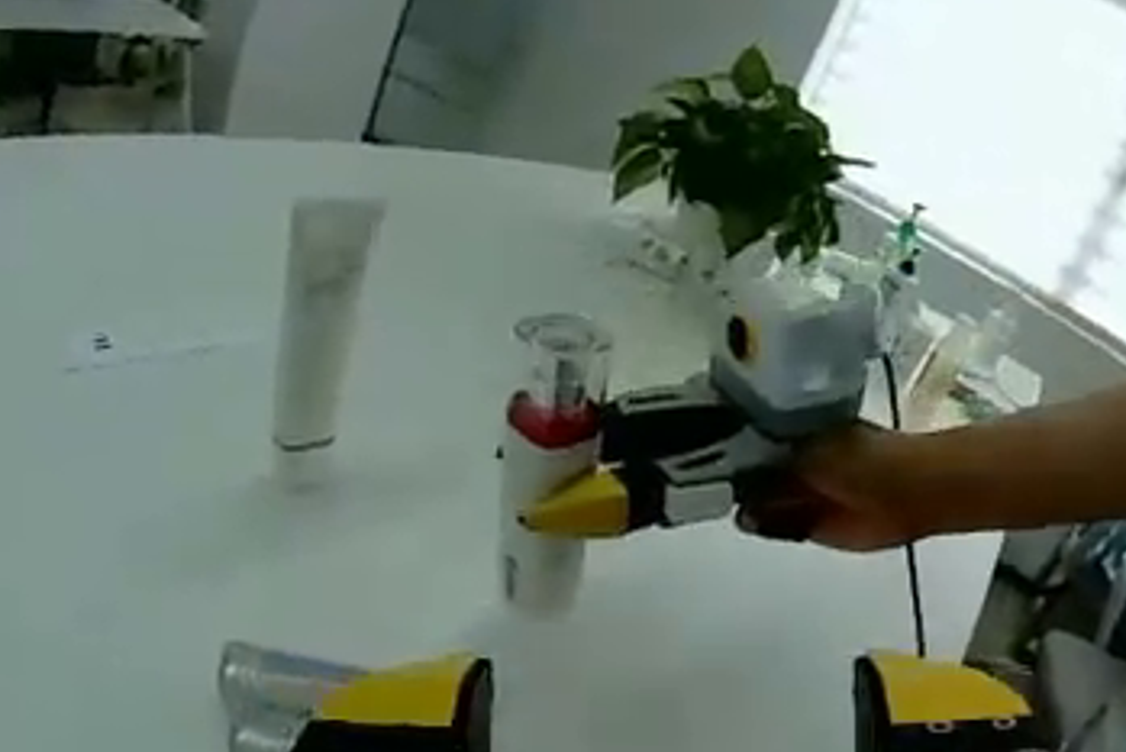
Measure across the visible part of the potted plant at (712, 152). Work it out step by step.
Actual size ≈ 36.5 cm
Edge pixels: (659, 91), (805, 259)
Size in the image = √((805 − 659)² + (259 − 91)²) = 223 px
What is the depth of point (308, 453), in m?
0.370
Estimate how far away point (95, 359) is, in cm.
37.4
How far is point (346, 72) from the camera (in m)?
2.491
